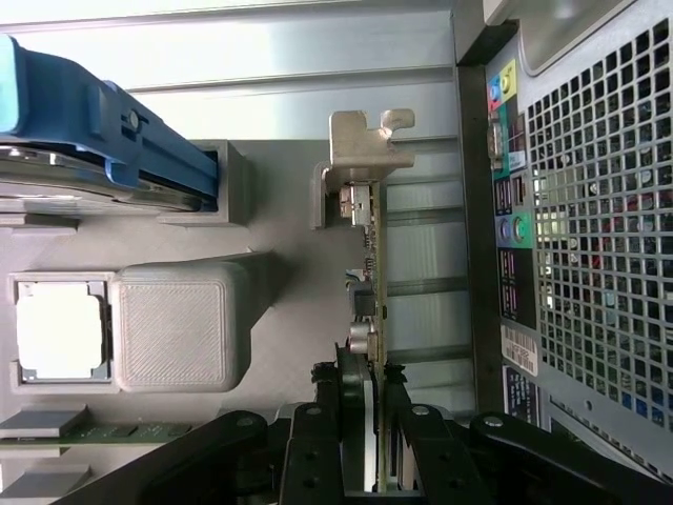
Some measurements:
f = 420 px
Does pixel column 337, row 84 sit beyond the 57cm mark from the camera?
no
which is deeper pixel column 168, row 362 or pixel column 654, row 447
pixel column 654, row 447
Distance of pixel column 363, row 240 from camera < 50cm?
yes
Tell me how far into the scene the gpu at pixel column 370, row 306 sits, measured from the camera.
15.7cm
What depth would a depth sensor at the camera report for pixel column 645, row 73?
11.3cm
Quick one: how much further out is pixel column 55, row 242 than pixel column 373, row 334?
7.3cm
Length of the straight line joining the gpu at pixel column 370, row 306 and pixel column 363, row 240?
7.9cm
